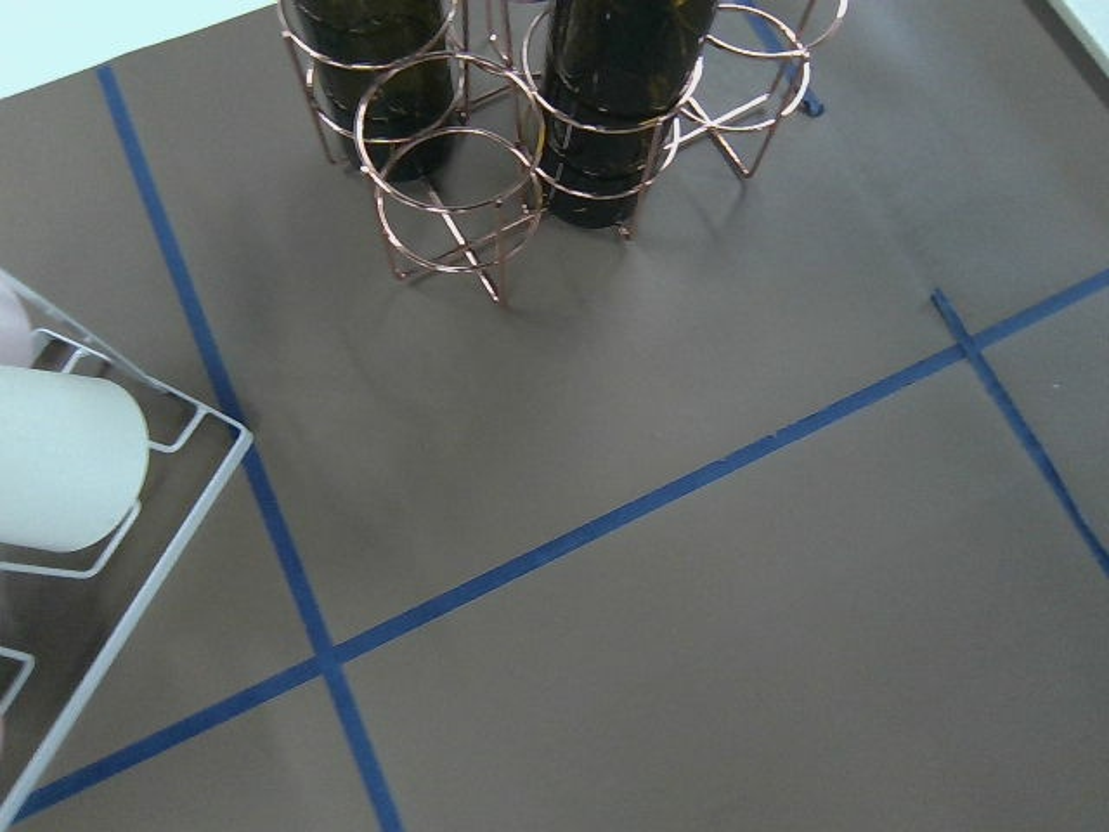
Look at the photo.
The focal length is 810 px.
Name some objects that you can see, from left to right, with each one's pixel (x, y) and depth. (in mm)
1. white wire rack: [64, 619]; 405 mm
2. white cup: [75, 448]; 311 mm
3. dark green glass bottle: [363, 32]; 383 mm
4. dark green glass bottle: [626, 65]; 351 mm

